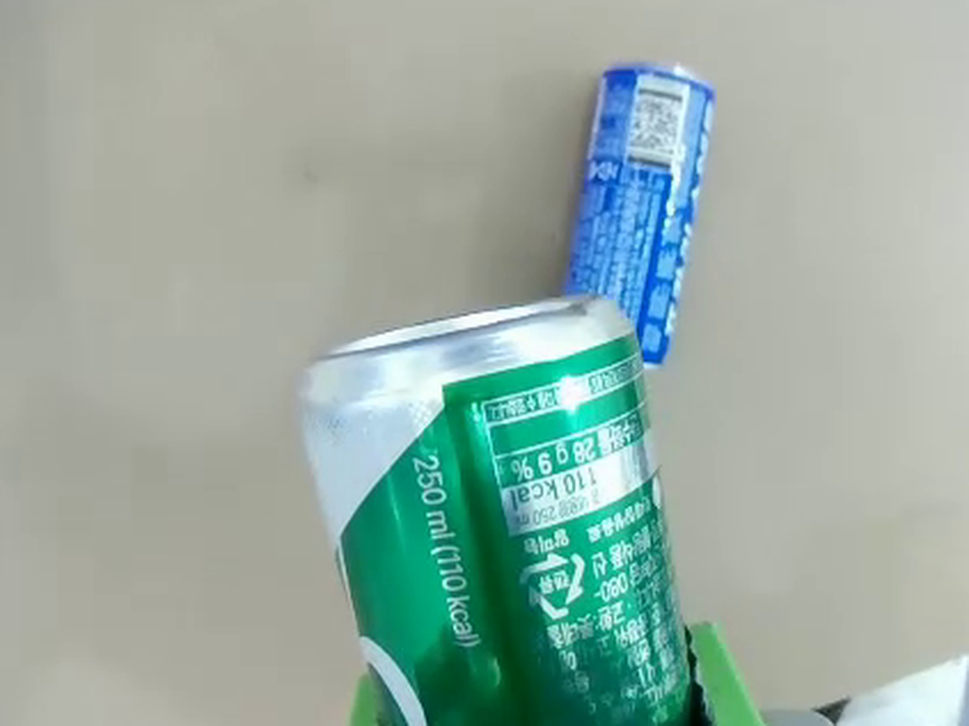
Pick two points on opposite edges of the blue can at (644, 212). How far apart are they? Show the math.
Physical span ≈ 5.2 cm
Opposite edges: (579, 201), (694, 222)
Apparent span = sqrt((694 - 579)^2 + (222 - 201)^2) = 117 px
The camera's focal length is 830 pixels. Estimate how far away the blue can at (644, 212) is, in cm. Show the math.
Distance from the camera = focal length * physical span / apparent span = 830 * 5.2 / 117 = 36.9 cm
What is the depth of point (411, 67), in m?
0.342
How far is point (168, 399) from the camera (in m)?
0.357
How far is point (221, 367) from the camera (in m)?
0.359
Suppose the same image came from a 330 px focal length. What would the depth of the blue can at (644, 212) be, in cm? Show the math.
Distance from the camera = focal length * physical span / apparent span = 330 * 5.2 / 117 = 14.7 cm
